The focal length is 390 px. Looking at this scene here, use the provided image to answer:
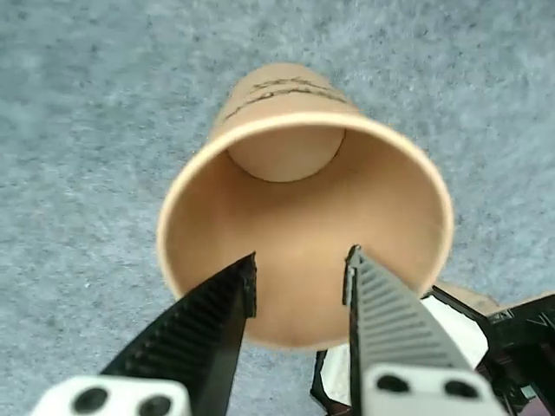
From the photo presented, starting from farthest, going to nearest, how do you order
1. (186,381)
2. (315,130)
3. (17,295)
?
(17,295) > (315,130) > (186,381)

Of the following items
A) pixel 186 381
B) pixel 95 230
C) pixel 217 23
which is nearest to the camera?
pixel 186 381

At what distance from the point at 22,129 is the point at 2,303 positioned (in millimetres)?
113

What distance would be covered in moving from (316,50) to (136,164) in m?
0.09

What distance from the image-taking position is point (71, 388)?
0.07 metres

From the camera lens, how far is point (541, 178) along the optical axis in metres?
0.20

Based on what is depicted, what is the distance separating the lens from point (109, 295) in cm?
22.2

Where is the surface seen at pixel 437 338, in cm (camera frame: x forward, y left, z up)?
(9.0, -3.7, -3.0)

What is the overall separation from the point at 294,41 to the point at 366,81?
3.5 centimetres

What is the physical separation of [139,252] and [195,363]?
13.0 cm

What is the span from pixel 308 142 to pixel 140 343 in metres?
0.11

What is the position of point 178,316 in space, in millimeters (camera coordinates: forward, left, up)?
(99, 25, -27)

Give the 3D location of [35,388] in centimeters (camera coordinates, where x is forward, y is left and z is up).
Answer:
(26.4, 16.3, -12.1)

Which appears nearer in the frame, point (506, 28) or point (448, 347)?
point (448, 347)

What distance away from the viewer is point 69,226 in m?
0.20

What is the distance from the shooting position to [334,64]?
0.16 metres

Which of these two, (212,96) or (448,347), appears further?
(212,96)

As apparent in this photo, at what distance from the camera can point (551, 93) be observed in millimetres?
173

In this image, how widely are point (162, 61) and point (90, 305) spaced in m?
0.15

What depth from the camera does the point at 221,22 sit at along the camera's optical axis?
0.488 ft

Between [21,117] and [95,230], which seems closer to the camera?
[21,117]

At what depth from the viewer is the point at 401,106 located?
17.2 cm

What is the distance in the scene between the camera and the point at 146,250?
0.20m
